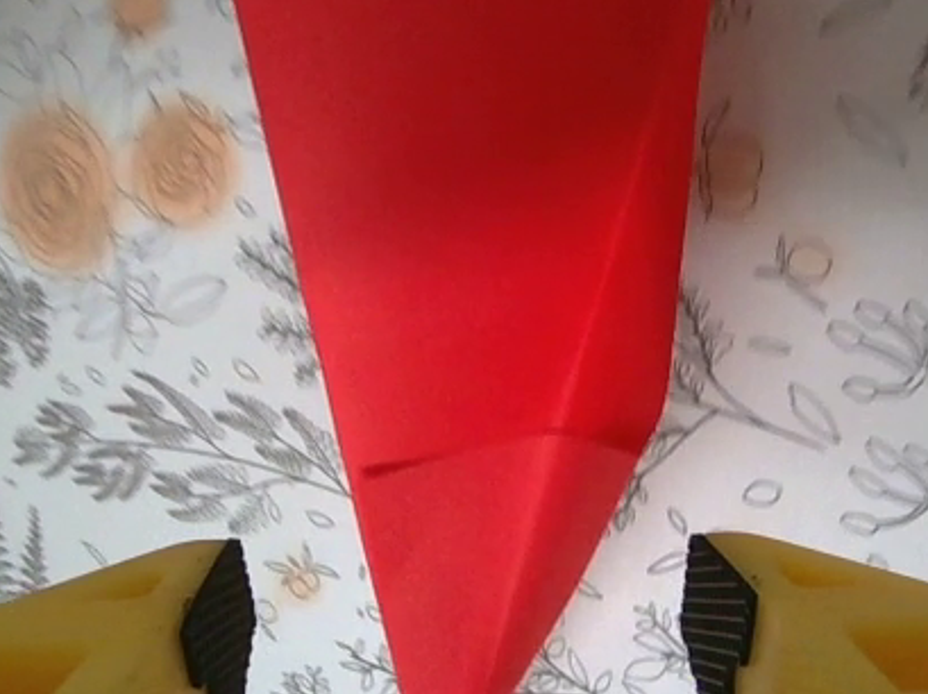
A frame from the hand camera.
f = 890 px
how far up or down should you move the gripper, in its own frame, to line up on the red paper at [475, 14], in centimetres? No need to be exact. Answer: Up: 4 cm.
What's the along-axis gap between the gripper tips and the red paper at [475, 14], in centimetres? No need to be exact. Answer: 8 cm.
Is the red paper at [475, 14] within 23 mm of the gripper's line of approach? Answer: No.
